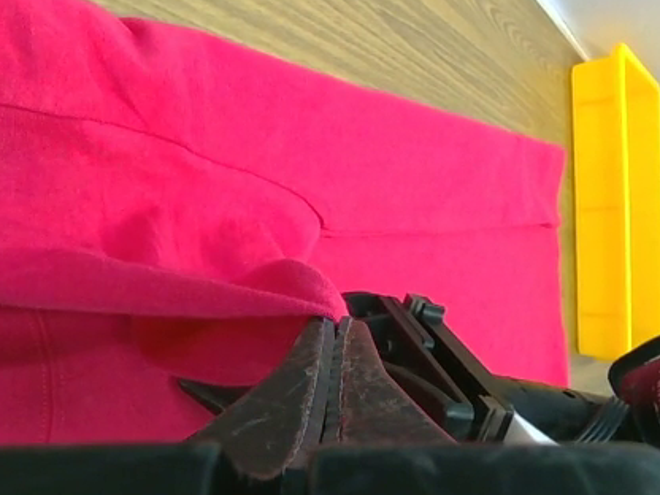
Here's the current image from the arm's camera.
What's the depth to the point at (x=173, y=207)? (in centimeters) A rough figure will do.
25cm

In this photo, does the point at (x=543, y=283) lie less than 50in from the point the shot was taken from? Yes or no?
yes

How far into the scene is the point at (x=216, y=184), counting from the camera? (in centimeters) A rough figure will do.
28cm

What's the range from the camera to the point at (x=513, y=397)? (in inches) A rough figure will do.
9in

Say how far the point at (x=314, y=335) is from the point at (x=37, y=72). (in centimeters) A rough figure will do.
14cm

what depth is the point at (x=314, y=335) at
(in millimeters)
126mm

